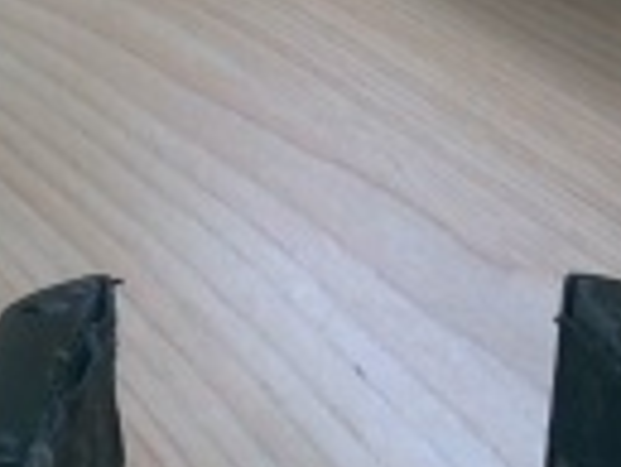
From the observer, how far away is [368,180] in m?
0.216

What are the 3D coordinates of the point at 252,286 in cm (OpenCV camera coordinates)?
(-1.2, 1.1, 20.9)

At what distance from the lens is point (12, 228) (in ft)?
0.750

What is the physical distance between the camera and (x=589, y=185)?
20.5 cm

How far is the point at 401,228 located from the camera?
0.208 m

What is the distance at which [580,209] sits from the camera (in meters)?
0.203

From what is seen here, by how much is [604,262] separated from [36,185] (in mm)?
123

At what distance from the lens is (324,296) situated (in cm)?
20.4

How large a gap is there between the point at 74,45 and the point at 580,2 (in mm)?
117

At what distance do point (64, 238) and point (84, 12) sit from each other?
6.7cm

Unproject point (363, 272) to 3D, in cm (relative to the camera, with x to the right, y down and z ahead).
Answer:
(1.0, 0.8, 20.5)

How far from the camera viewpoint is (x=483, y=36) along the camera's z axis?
0.754 feet

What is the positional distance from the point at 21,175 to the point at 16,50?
1.54 inches

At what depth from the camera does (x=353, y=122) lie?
0.737ft

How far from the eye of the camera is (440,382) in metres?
0.189

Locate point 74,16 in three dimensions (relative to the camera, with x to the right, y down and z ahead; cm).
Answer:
(-5.9, -5.3, 26.0)

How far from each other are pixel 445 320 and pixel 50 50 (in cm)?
12.3

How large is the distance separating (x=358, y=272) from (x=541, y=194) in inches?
1.51
